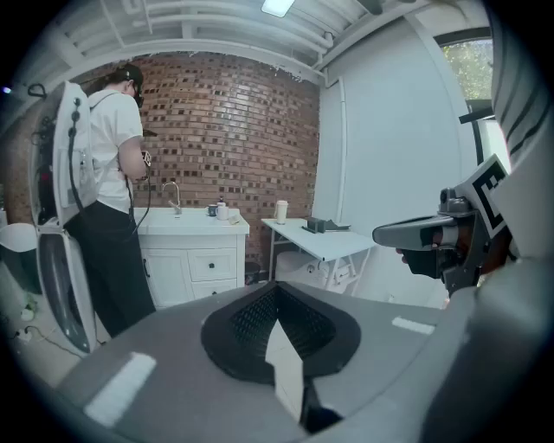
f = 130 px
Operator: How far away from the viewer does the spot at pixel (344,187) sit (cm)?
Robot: Its depth is about 105.2 cm.
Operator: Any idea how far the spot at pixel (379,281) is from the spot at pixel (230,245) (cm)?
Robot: Somewhere around 104.7 cm.
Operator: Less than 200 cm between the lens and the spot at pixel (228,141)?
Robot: yes
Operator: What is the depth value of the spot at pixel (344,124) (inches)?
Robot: Roughly 36.8 in.
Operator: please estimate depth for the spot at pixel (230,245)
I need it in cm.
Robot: Estimated at 72.4 cm.
